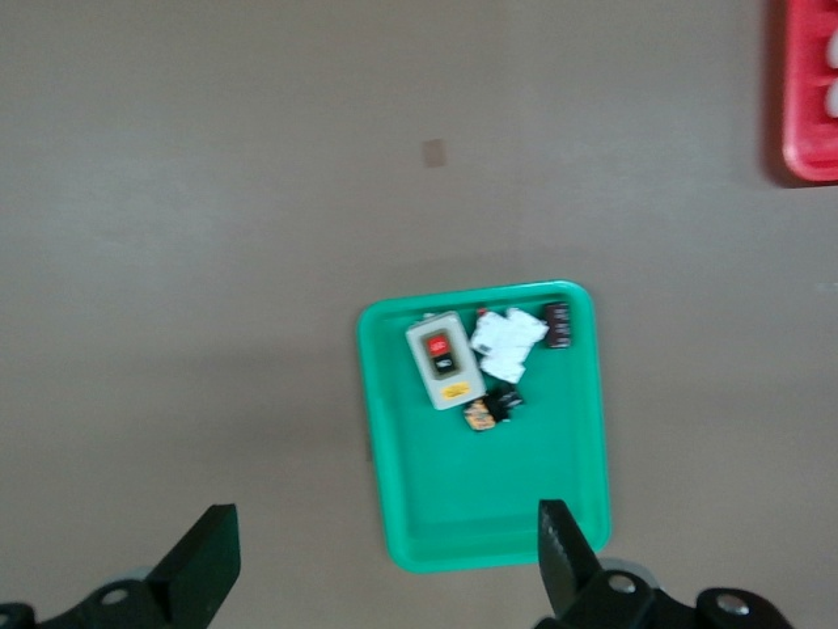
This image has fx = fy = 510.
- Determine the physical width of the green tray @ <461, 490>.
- 26.4 cm
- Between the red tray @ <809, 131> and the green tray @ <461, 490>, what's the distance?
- 56.0 cm
